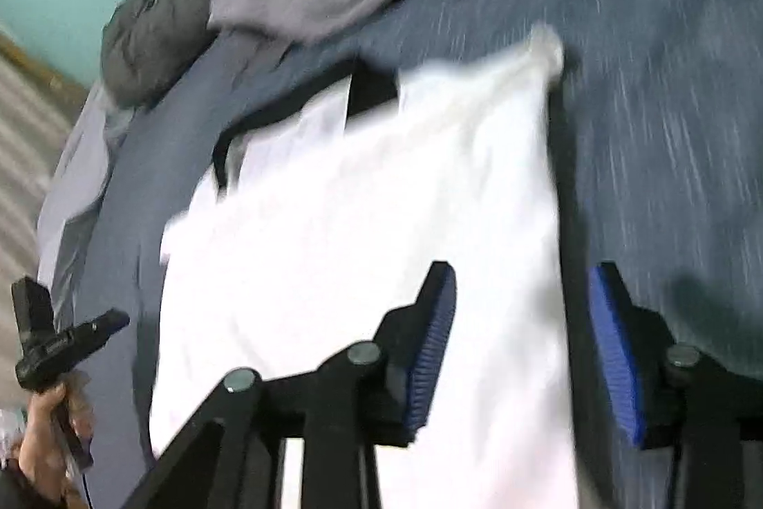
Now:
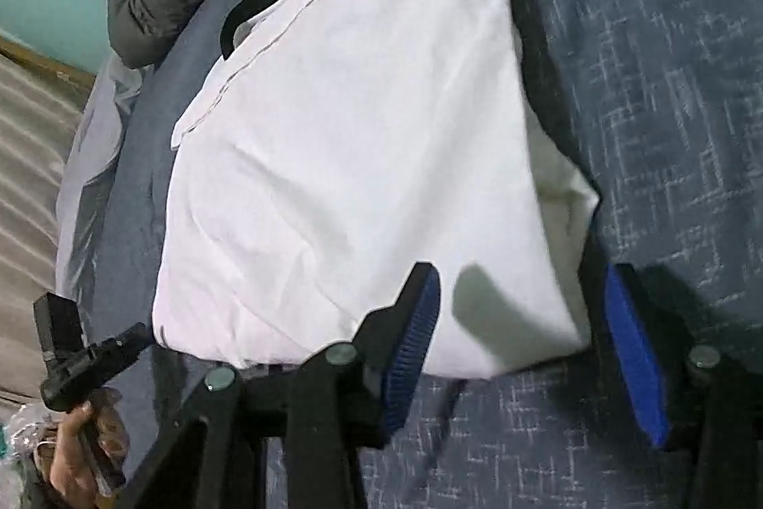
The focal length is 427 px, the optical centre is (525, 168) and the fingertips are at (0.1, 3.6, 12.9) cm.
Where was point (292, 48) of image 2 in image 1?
[294, 227]
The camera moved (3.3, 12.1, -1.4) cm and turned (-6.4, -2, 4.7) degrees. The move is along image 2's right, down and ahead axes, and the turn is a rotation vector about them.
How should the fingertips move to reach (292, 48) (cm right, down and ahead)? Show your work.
Match in image 1: (294, 227)
Lens distortion: too large to triangulate
Estimated depth ≈ 26.4 cm
Right of the camera ≈ -16.6 cm
Down from the camera ≈ -8.5 cm
Offset = (right, down, depth) - fingertips = (-16.6, -8.5, 26.4) - (0.1, 3.6, 12.9) = (-16.7, -12.1, 13.5) cm
Between the fingers? no
